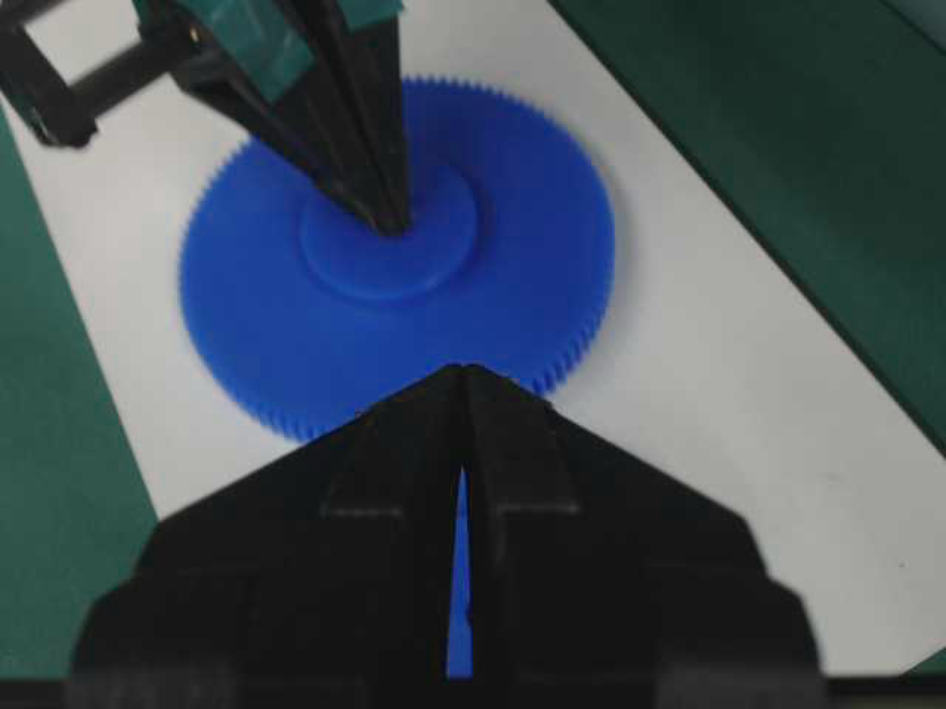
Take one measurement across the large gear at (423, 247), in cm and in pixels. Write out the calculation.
Real size: about 15.4 cm
Edges: (181, 294), (611, 211)
Size in the image = sqrt((611 - 181)^2 + (294 - 211)^2) = 438 px
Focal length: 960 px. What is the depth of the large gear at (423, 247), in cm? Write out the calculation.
Depth = focal length * real size / size in the image = 960 * 15.4 / 438 = 33.8 cm
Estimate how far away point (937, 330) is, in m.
0.32
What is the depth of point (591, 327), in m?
0.32
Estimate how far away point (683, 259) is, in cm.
34.4
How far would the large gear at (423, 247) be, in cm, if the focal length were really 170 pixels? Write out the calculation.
Depth = focal length * real size / size in the image = 170 * 15.4 / 438 = 6.0 cm
